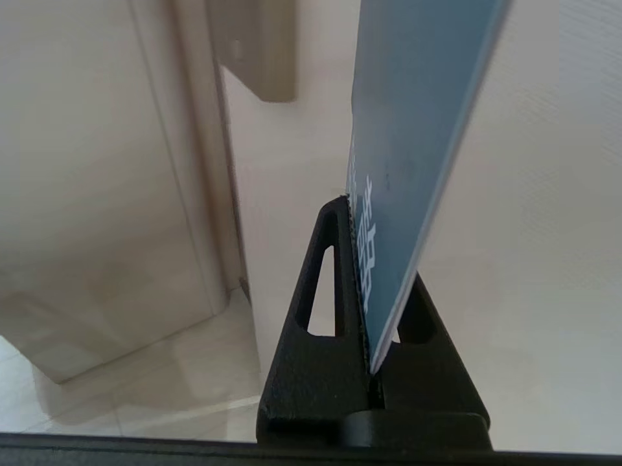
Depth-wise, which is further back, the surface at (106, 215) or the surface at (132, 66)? The surface at (106, 215).
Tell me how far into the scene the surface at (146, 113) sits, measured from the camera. 66.7 cm.
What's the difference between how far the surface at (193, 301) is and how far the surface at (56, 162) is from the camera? 39.3 cm.
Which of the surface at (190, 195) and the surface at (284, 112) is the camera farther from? The surface at (190, 195).
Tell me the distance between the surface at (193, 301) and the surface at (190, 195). 32.8 cm.
